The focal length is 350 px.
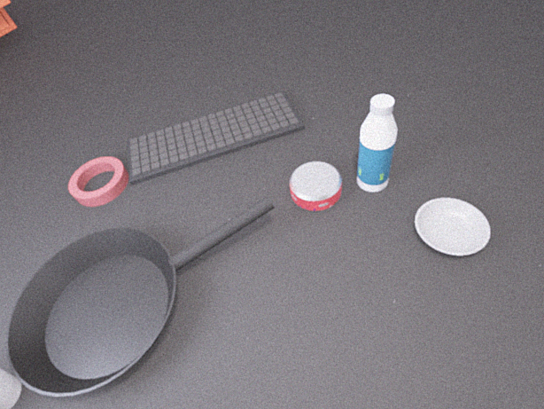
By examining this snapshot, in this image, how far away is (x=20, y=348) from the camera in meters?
0.472

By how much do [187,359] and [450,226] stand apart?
41.9 cm

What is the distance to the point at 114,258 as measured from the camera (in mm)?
575

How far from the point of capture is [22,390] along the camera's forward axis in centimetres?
46.9

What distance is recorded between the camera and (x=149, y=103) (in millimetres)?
842

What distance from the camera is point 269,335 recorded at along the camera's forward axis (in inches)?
18.43

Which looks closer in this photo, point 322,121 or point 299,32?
point 322,121

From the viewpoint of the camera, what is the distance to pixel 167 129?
74.3cm

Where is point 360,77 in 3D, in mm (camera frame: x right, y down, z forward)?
(197, -283, 785)

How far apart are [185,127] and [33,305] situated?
0.420 m

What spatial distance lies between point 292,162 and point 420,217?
0.243 meters

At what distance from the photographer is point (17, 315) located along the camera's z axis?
0.494m

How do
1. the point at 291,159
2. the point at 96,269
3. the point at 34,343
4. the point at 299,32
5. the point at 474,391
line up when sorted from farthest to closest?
1. the point at 299,32
2. the point at 291,159
3. the point at 96,269
4. the point at 34,343
5. the point at 474,391

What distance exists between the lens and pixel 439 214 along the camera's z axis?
53.9 centimetres

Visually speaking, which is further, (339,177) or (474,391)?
(339,177)

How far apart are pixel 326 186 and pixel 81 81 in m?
0.787

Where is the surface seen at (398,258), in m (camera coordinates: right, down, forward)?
(0.182, 0.078, 0.510)
